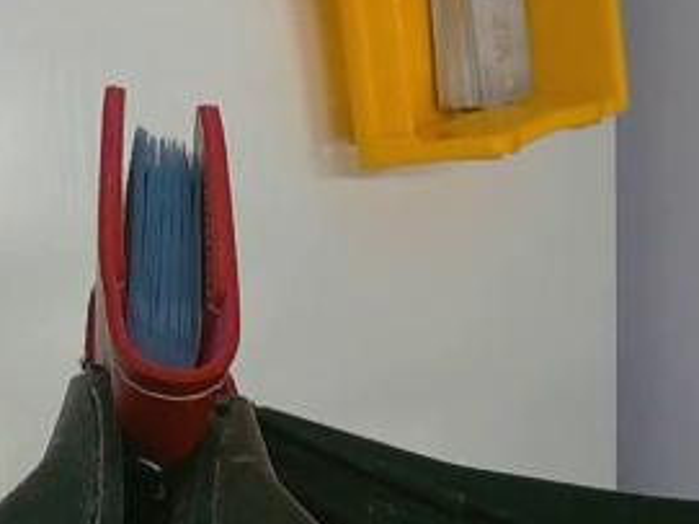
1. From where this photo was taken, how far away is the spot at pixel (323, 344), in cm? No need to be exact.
It's roughly 52 cm from the lens.
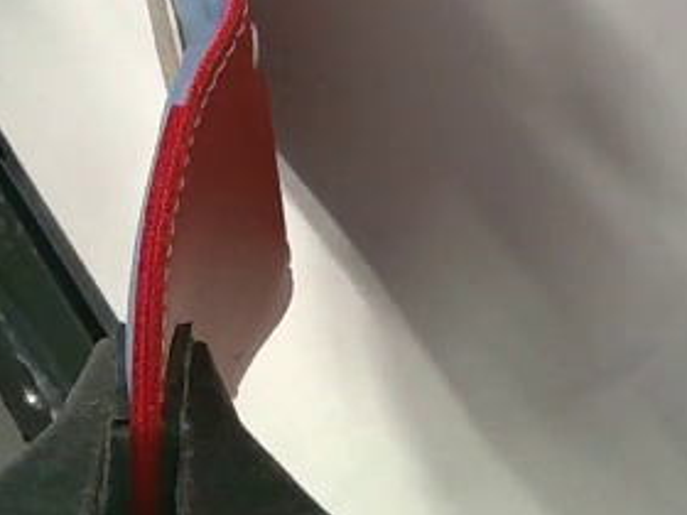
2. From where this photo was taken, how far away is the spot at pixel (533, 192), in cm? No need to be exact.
It's roughly 18 cm from the lens.
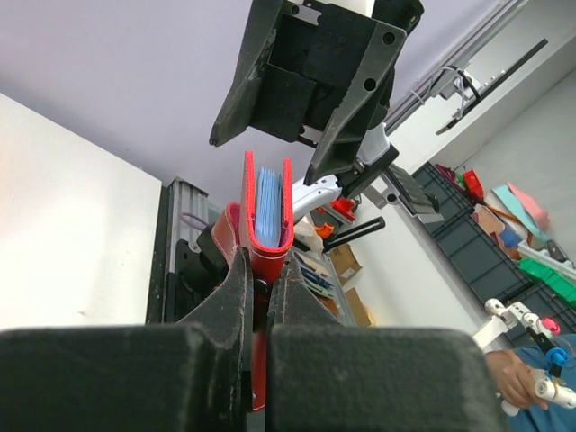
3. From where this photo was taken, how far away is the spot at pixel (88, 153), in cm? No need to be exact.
It's roughly 68 cm from the lens.
